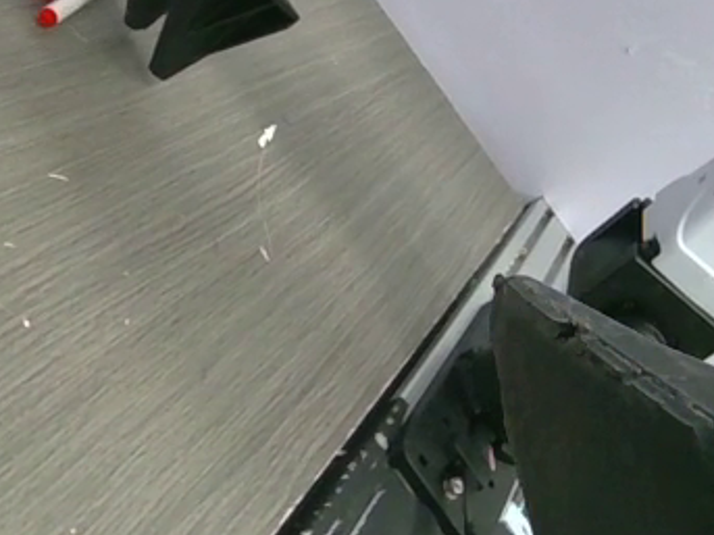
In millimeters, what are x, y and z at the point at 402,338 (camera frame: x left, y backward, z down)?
(-25, -531, 40)

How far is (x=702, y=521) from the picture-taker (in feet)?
0.293

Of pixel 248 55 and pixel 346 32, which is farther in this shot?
pixel 346 32

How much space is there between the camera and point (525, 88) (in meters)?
0.773

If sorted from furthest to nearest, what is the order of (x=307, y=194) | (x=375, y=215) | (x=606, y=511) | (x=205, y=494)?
(x=375, y=215) → (x=307, y=194) → (x=205, y=494) → (x=606, y=511)

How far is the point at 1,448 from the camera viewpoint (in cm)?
29.9

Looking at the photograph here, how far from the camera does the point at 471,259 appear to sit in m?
0.649

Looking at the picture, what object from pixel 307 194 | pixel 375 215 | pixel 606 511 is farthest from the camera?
pixel 375 215

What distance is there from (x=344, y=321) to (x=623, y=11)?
1.287 ft

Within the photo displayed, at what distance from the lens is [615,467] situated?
0.108 meters

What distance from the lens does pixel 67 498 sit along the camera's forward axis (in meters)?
0.311

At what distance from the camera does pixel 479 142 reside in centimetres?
80.6

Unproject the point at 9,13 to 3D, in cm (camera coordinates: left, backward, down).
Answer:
(16.4, -40.0, -12.0)

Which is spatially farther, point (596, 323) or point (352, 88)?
point (352, 88)

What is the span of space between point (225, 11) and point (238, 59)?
0.122 metres

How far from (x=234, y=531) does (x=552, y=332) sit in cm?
26.9

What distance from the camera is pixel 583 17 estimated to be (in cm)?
73.6

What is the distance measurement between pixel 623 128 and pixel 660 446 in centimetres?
70.2

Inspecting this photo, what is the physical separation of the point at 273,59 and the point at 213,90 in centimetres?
8.4

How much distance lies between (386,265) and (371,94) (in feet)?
0.542

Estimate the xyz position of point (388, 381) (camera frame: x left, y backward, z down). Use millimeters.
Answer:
(-15, -497, 61)

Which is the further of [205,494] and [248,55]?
[248,55]

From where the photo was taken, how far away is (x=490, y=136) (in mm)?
798
